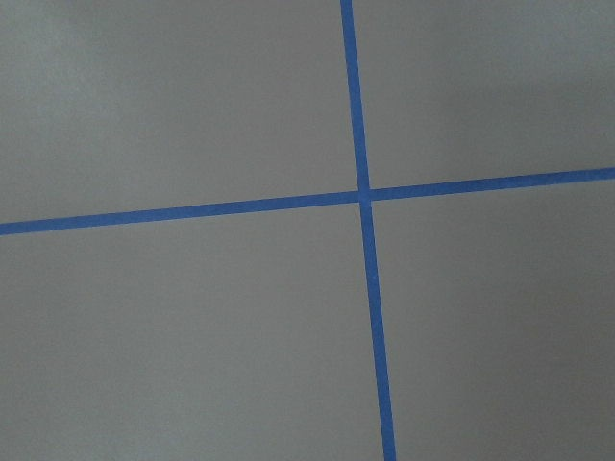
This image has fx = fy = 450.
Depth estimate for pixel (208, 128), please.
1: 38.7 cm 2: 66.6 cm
1

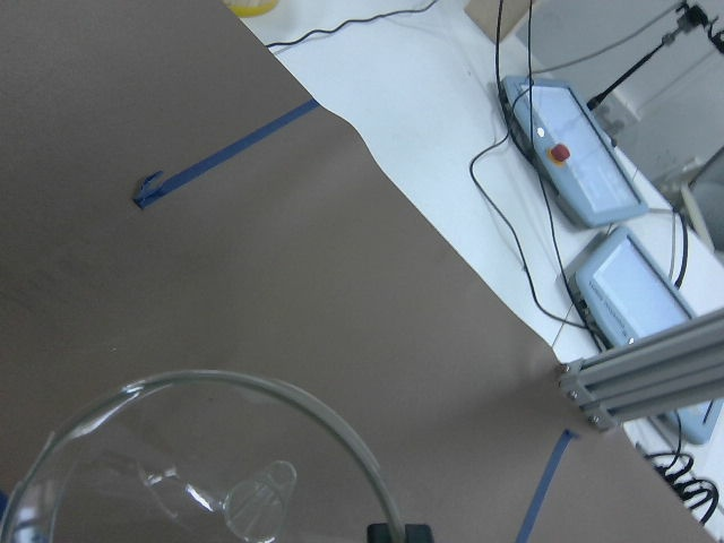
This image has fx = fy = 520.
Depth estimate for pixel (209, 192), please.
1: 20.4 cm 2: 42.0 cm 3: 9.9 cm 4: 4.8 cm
2

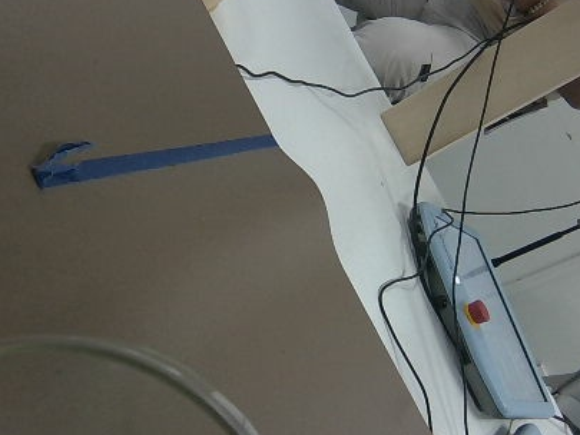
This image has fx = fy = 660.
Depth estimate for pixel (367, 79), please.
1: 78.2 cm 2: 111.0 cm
2

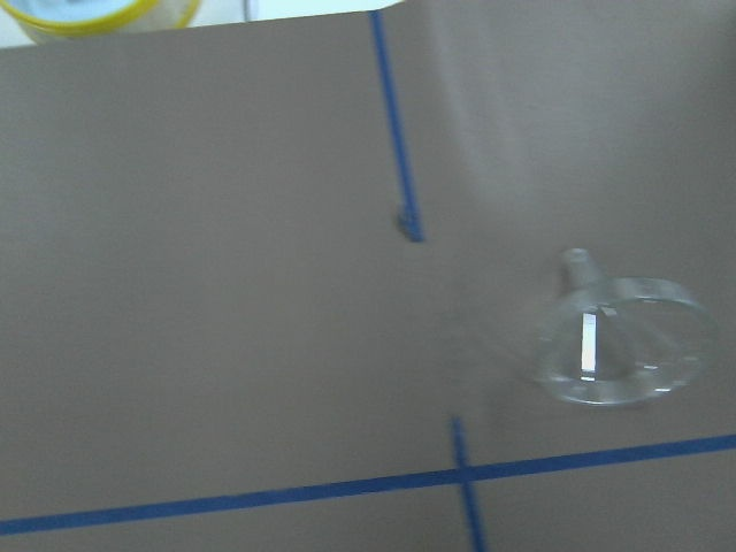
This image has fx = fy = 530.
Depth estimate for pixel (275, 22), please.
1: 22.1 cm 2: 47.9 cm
2

